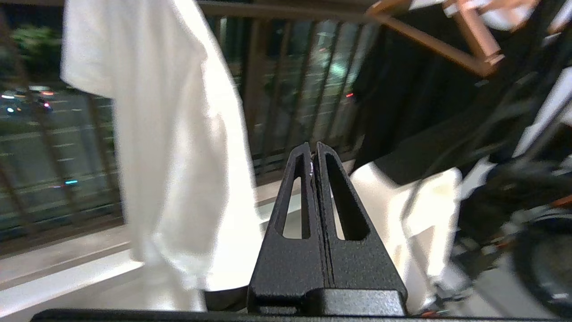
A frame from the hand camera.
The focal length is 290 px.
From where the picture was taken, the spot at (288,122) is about 136 centimetres away.
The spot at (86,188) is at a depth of 102 centimetres.
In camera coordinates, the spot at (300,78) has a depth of 124 centimetres.
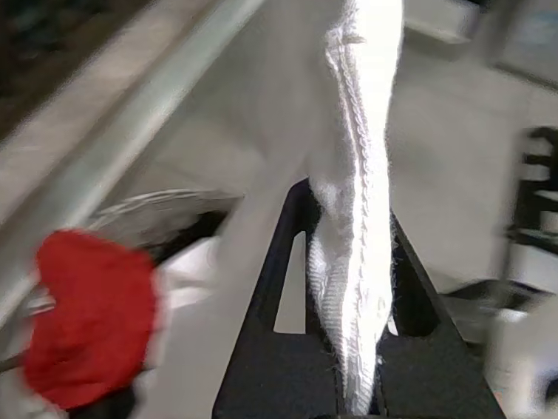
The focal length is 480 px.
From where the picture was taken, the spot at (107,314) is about 56 centimetres away.
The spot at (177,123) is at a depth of 114 centimetres.
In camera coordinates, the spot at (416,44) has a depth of 143 centimetres.
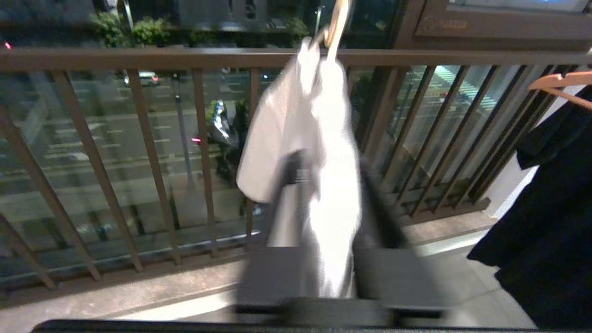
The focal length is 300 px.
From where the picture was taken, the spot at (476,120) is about 115 centimetres away.
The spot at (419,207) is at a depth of 134 centimetres.
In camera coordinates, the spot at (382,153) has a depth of 109 centimetres.
